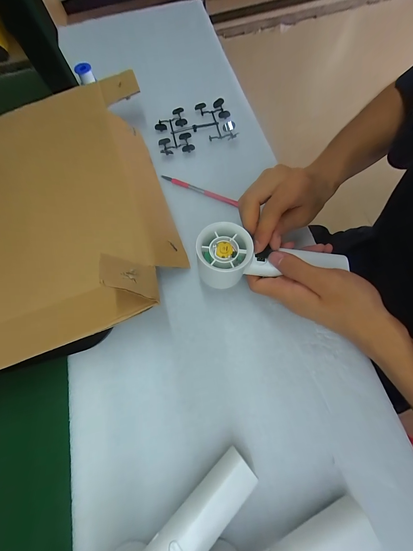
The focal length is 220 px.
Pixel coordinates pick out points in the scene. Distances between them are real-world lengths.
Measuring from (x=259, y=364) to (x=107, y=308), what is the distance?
0.551 feet

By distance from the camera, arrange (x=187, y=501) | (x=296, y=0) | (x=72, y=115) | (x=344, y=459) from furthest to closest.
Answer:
(x=296, y=0) > (x=72, y=115) > (x=344, y=459) > (x=187, y=501)

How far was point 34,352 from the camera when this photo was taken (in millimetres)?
193

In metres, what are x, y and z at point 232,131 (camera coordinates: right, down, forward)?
(0.041, -0.227, 0.342)

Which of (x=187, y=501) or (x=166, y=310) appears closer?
(x=187, y=501)

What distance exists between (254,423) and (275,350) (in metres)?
0.075

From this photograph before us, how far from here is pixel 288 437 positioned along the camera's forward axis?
21.4 centimetres

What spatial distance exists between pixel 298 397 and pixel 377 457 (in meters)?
0.085

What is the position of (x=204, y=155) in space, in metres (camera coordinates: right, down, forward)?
(-0.003, -0.187, 0.340)

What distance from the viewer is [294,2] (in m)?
1.647

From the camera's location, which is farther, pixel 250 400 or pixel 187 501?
pixel 250 400

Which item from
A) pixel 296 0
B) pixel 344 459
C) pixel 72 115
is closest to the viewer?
pixel 344 459

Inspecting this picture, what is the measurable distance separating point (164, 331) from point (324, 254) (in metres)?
0.197

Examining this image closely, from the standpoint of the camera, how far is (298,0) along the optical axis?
1644 mm

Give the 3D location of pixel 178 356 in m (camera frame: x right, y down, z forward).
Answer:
(-0.032, 0.091, 0.246)

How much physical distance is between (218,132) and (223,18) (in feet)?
7.898

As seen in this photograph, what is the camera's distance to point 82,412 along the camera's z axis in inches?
9.06

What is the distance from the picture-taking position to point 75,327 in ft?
0.648

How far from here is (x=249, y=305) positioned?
0.857 feet

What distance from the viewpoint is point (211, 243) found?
22.4 cm

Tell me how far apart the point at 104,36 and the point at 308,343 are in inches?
33.51

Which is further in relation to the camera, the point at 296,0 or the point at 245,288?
the point at 296,0

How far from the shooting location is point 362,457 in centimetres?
20.9
